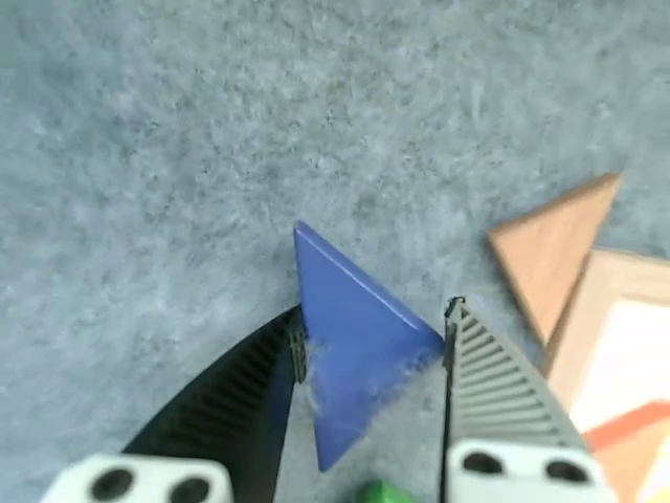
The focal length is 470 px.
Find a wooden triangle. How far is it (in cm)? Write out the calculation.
Location: (540, 246)
Endpoints: (502, 224), (582, 260)
Span in pixels = √((582 - 502)² + (260 - 224)²) = 88 px
Physical span ≈ 2.1 cm
Distance from the camera = focal length × physical span / span in pixels = 470 × 2.1 / 88 = 11.2 cm
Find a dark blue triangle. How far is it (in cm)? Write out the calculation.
Location: (366, 340)
Endpoints: (308, 346), (436, 333)
Span in pixels = √((436 - 308)² + (346 - 333)²) = 129 px
Physical span ≈ 3.4 cm
Distance from the camera = focal length × physical span / span in pixels = 470 × 3.4 / 129 = 12.4 cm
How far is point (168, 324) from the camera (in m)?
0.136
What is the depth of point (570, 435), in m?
0.079
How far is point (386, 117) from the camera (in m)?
0.120
